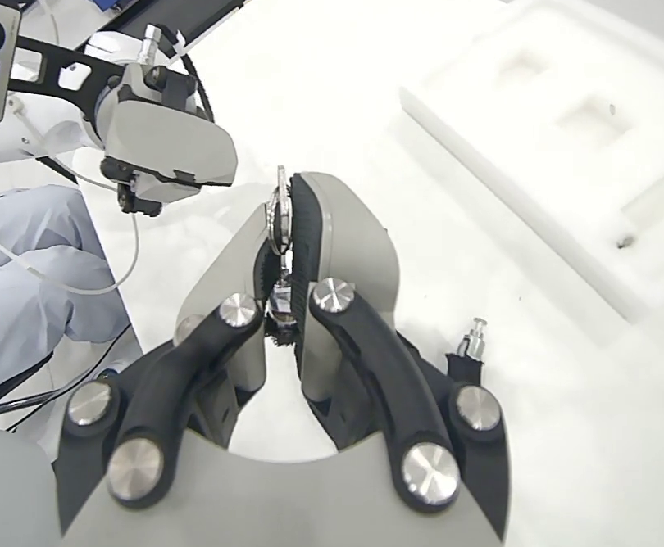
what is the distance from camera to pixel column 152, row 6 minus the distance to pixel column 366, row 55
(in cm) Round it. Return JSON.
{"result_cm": 62}

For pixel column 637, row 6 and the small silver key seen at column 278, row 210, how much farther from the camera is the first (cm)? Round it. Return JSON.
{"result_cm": 99}

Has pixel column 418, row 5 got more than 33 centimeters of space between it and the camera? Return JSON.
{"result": true}

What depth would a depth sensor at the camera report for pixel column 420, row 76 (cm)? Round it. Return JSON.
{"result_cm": 41}

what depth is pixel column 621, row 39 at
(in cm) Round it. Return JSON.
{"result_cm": 36}

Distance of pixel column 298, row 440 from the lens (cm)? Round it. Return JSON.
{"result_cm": 39}

